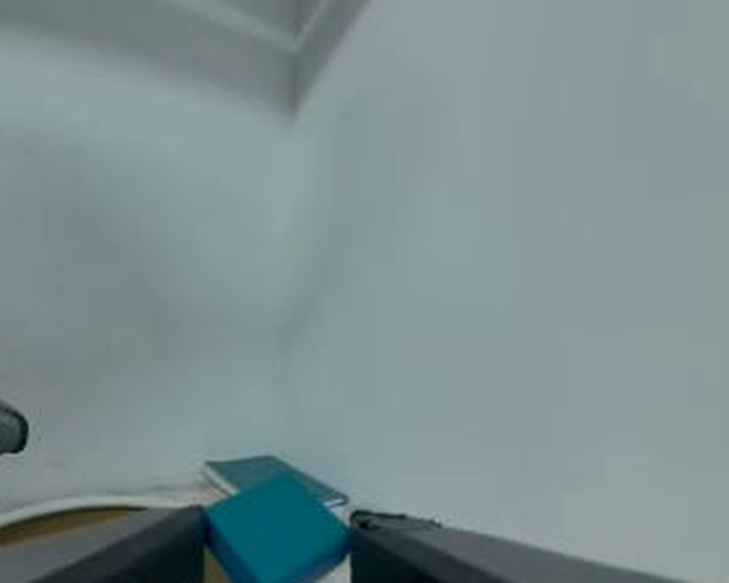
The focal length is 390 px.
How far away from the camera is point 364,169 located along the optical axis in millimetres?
646

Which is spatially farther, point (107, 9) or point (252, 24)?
point (252, 24)

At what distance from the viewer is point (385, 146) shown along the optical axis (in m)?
0.621

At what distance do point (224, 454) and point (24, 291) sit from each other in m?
0.448

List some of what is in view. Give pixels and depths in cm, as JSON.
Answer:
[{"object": "blue block", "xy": [273, 537], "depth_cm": 9.6}]

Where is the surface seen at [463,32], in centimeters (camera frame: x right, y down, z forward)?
(15.6, -37.7, 53.4)

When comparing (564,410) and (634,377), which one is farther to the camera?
(564,410)

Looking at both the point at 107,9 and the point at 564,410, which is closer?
the point at 564,410

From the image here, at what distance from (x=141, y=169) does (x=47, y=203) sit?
0.530ft

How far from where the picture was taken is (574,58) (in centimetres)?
43.3

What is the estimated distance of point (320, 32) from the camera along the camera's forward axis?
0.746 m

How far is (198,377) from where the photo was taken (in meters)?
0.625

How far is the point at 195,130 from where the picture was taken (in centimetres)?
63.4

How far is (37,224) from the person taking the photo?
441 millimetres

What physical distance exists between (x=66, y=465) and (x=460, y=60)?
33.16 inches

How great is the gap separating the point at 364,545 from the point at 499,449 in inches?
16.58

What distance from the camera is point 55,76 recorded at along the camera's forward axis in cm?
45.4

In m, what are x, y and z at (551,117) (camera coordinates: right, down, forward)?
(0.229, -0.208, 0.453)
